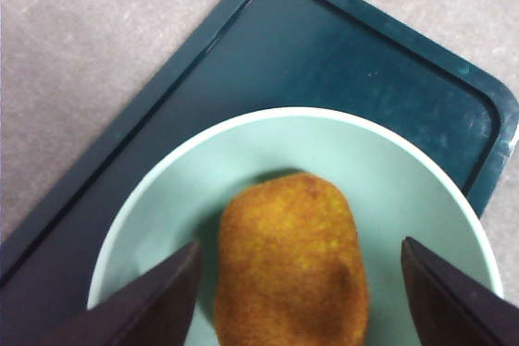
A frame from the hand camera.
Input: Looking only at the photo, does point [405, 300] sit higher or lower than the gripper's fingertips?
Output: lower
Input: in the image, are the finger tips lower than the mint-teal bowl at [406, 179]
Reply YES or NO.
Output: YES
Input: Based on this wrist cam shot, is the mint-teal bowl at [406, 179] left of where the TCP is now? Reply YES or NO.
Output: NO
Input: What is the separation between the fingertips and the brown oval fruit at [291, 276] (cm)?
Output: 1.6 centimeters
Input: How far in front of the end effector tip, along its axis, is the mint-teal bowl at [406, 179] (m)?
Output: 0.031 meters
